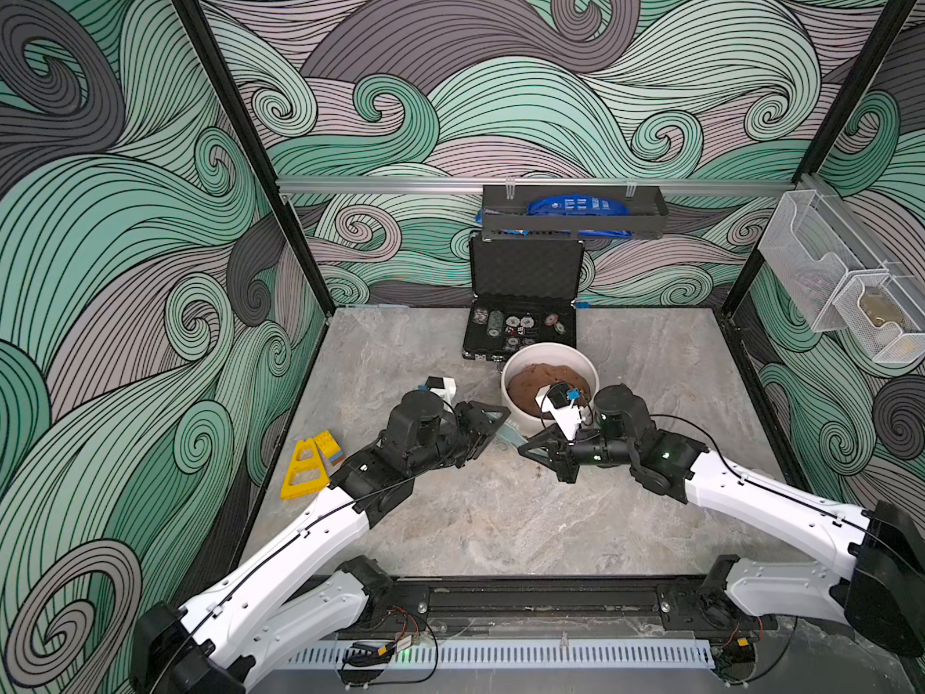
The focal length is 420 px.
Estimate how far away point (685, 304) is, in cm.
127.6
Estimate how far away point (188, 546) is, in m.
0.732
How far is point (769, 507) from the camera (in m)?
0.478
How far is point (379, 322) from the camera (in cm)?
120.6
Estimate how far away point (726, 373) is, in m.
1.086
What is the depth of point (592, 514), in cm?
85.9
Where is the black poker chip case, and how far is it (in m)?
(537, 280), 1.152 m
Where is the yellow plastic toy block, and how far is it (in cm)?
(310, 455), 93.2 cm
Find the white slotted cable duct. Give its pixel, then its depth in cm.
(506, 653), 71.0 cm
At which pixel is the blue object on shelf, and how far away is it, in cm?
(542, 207), 94.7 cm
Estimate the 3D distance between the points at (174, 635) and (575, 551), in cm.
61.4
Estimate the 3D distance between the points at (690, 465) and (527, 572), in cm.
41.5
